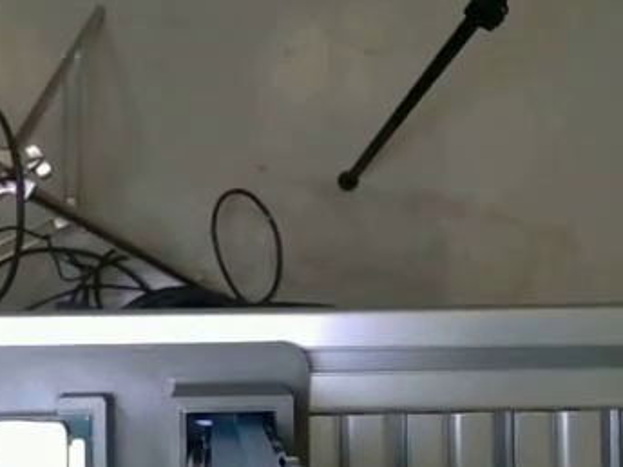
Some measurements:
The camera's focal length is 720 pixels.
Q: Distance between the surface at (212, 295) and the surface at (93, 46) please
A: about 43.8 centimeters
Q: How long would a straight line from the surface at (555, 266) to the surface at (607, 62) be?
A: about 33.4 centimeters
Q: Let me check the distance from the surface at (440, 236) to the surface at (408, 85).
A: about 24.0 centimeters
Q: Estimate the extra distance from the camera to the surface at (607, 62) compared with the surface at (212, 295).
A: about 18.9 centimeters
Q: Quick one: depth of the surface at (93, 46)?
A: about 110.1 centimeters
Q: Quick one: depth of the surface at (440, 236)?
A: about 113.1 centimeters
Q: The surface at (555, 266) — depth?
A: about 114.9 centimeters
